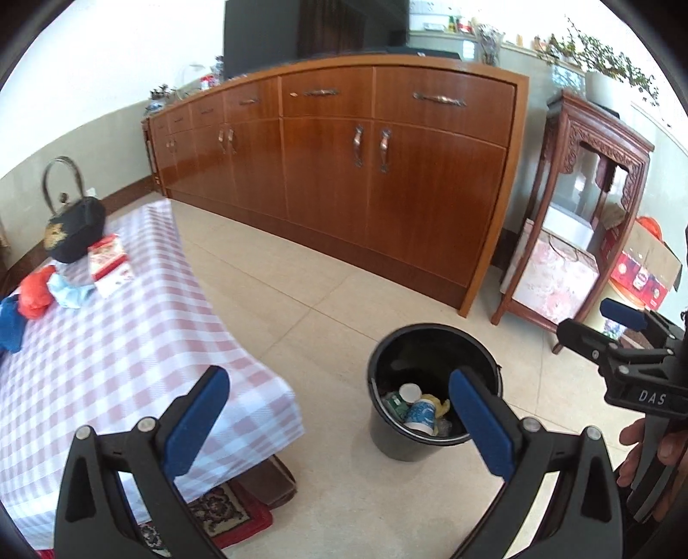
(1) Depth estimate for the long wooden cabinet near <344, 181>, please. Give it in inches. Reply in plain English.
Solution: Relative to the camera, the long wooden cabinet near <344, 181> sits at a depth of 32.2 inches.
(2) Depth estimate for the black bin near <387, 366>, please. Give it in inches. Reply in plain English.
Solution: Relative to the camera, the black bin near <387, 366> sits at a depth of 19.4 inches.
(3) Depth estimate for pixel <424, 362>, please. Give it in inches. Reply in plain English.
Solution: Relative to the camera, pixel <424, 362> sits at a depth of 20.8 inches.
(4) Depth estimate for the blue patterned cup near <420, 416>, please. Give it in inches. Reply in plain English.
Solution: Relative to the camera, the blue patterned cup near <420, 416> sits at a depth of 17.6 inches.
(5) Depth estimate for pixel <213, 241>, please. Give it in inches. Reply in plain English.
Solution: Relative to the camera, pixel <213, 241> sits at a depth of 47.1 inches.
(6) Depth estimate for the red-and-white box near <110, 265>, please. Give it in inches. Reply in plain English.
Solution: Relative to the camera, the red-and-white box near <110, 265> sits at a depth of 8.3 inches.
